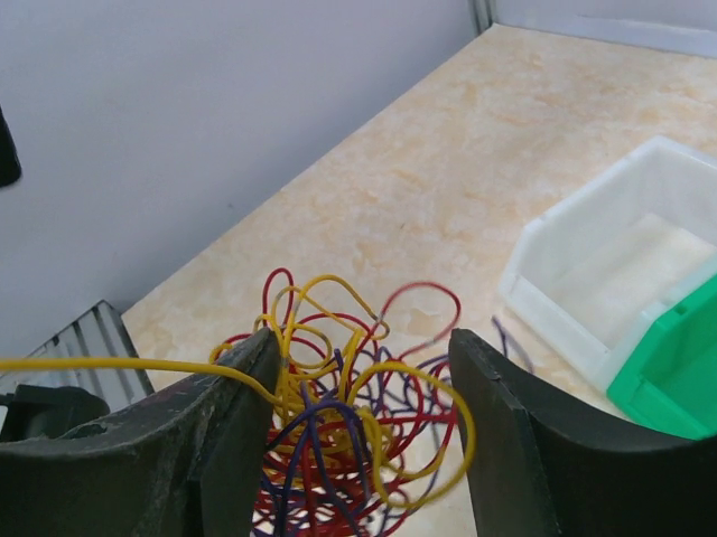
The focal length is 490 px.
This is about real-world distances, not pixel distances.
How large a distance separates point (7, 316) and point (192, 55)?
1.283 feet

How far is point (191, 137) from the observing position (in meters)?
0.63

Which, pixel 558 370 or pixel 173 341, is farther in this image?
pixel 173 341

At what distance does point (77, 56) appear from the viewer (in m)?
0.53

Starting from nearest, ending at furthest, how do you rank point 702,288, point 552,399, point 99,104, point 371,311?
point 552,399 < point 702,288 < point 371,311 < point 99,104

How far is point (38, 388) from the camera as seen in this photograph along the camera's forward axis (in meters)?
0.37

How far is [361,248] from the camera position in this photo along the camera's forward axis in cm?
54.4

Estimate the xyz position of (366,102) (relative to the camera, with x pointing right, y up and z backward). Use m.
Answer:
(0.014, 0.256, -0.747)

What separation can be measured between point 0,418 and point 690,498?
0.41 m

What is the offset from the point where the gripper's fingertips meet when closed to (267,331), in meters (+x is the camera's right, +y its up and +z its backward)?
(-0.029, 0.003, 0.008)

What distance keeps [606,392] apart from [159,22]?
1.911ft

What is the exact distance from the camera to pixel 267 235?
2.046 ft

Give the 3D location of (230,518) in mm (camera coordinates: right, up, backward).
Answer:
(-26, -51, -99)

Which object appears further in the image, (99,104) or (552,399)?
(99,104)

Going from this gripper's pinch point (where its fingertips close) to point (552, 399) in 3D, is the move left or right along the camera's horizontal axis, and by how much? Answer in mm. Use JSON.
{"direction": "right", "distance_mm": 34}

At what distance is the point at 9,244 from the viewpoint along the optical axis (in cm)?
57.3

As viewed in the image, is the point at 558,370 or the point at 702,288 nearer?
the point at 702,288

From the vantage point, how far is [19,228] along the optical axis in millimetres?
571

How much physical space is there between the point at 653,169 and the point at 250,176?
19.92 inches

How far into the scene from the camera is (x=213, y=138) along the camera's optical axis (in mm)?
644

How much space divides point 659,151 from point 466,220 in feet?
0.62

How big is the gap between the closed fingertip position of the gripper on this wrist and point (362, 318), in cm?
33.4

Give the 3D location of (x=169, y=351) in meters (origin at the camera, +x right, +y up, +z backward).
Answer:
(-0.212, -0.094, -0.554)

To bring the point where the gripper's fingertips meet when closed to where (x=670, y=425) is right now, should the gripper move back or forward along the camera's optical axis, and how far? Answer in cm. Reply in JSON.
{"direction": "forward", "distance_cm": 13.7}

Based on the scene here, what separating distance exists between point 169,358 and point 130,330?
0.09 m

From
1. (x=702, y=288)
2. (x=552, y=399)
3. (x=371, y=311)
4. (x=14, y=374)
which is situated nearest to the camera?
(x=552, y=399)

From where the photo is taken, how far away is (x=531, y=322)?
37.6 cm
